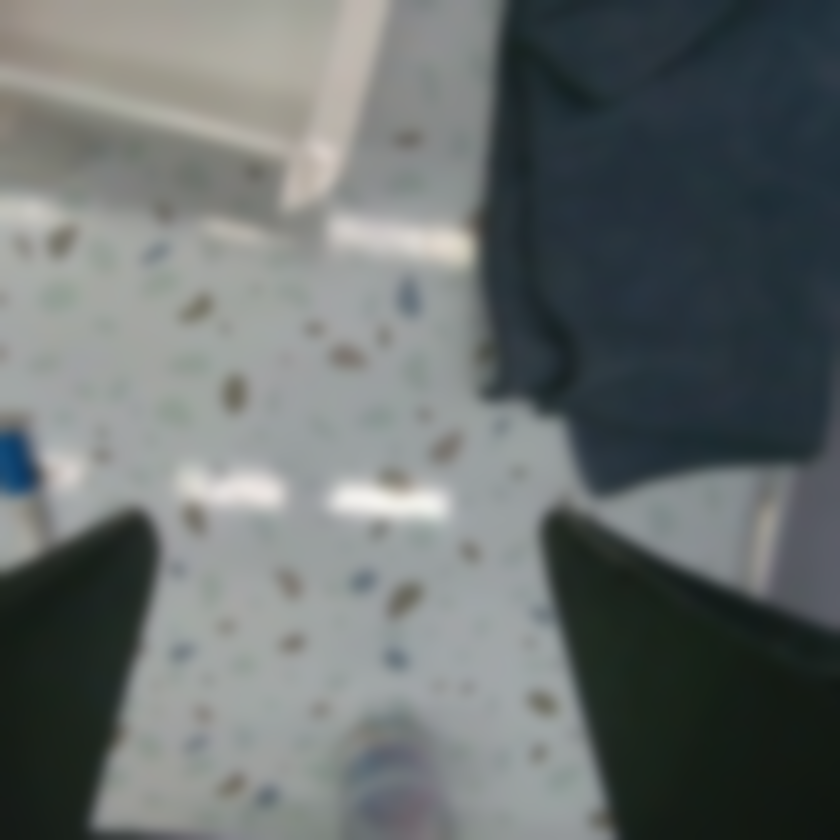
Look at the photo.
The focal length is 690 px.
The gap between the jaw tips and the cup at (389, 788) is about 257 millimetres.
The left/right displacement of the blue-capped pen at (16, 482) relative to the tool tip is 171 millimetres left.
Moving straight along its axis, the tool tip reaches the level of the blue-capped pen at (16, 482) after 121 millimetres.
